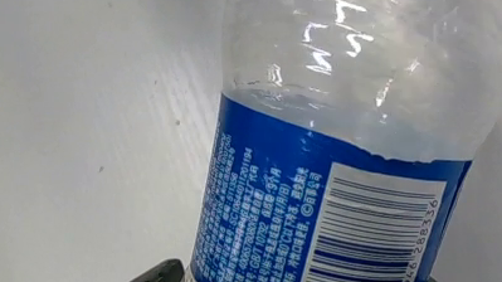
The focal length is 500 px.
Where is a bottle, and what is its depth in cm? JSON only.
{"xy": [373, 29], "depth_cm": 8.4}
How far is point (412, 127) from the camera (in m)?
0.084
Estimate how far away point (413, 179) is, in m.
0.086
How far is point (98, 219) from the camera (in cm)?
25.6
